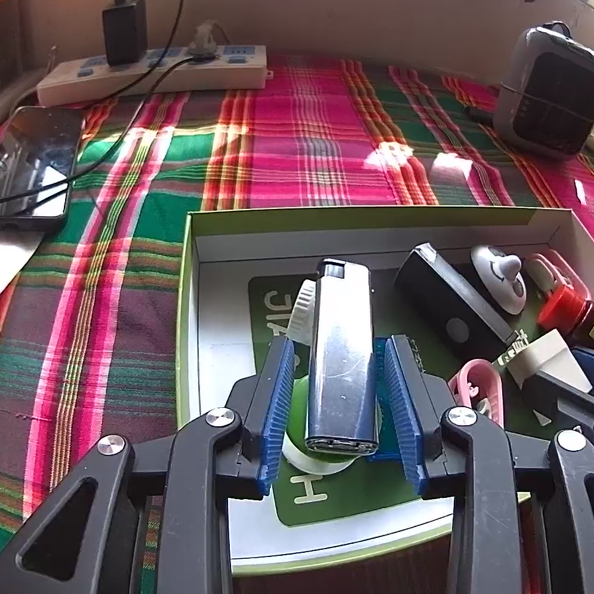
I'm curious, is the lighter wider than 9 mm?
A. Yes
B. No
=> A
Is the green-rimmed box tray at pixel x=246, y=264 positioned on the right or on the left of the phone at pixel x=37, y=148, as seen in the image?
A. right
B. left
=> A
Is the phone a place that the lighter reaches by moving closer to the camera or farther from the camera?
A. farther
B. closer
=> A
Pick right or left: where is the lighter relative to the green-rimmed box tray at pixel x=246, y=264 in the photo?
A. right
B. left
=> A
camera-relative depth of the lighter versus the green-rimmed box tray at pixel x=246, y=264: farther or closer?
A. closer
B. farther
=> A
